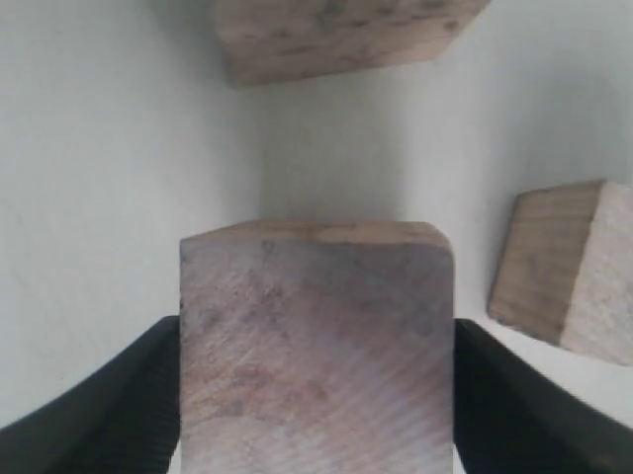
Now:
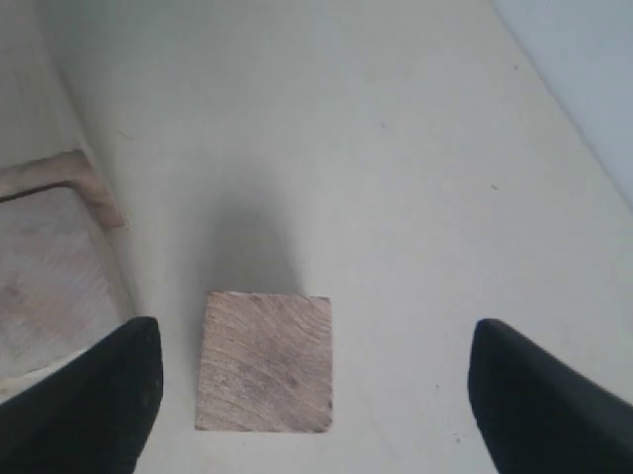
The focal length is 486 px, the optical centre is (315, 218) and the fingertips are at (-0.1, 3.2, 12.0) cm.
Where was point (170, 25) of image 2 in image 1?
out of view
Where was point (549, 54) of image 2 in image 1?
out of view
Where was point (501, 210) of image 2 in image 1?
out of view
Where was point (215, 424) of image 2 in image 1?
[584, 347]
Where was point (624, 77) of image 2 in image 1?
out of view
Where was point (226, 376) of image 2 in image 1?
[608, 295]
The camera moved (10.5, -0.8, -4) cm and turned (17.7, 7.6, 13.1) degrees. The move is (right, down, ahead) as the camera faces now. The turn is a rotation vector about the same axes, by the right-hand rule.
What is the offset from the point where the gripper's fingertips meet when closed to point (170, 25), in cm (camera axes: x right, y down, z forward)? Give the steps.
Match in image 1: out of view, so can't triangulate
Estimated depth ≈ 28.5 cm
Right of the camera ≈ -8.4 cm
Down from the camera ≈ -11.2 cm
From the fingertips = (right, down, depth) - fingertips = (-8.4, -11.2, 28.5) - (-0.1, 3.2, 12.0) = (-8.3, -14.4, 16.5) cm
Between the fingers? no
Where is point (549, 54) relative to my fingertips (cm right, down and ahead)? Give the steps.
Match in image 1: out of view, so can't triangulate
Estimated depth ≈ 29.1 cm
Right of the camera ≈ 13.8 cm
Down from the camera ≈ -9.7 cm
From the fingertips = (right, down, depth) - fingertips = (13.8, -9.7, 29.1) - (-0.1, 3.2, 12.0) = (13.9, -12.9, 17.1) cm
Between the fingers? no
